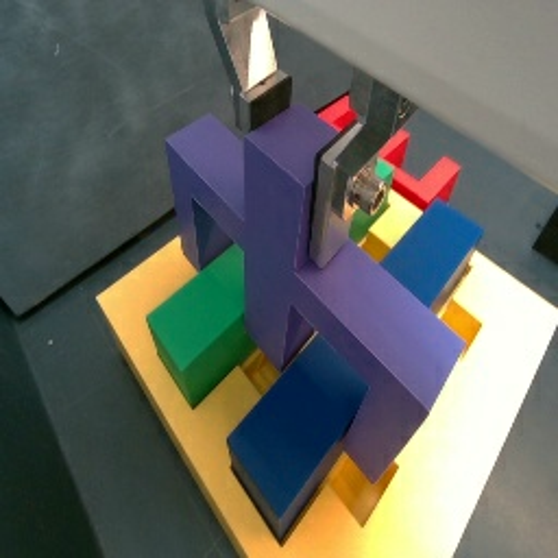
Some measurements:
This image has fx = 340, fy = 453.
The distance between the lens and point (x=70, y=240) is 0.31 metres.
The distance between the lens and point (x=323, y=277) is 0.14 metres.
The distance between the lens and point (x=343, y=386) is 0.17 metres.
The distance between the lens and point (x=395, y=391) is 0.13 metres.
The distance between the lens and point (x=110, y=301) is 0.24 metres.
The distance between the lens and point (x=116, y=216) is 0.33 metres.
